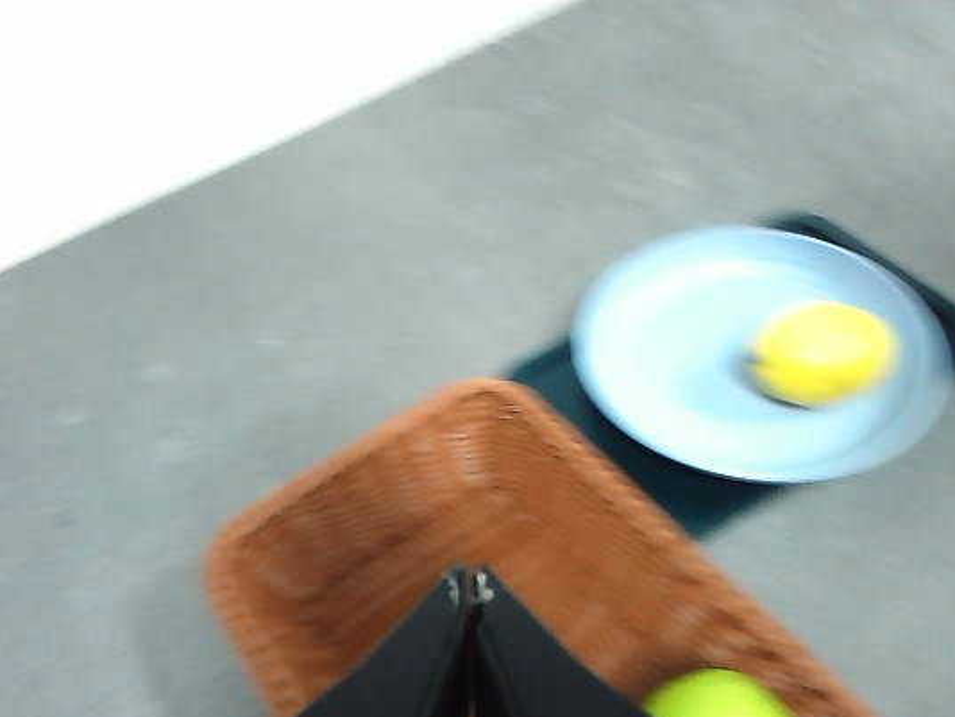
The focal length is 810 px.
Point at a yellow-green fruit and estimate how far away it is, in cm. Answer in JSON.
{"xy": [819, 353], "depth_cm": 44.3}
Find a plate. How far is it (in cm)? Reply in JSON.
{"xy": [667, 322], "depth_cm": 54.2}
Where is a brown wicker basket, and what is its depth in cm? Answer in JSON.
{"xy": [474, 478], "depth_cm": 47.5}
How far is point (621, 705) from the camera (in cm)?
8.8
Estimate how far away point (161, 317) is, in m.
0.617
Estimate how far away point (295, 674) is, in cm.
36.8
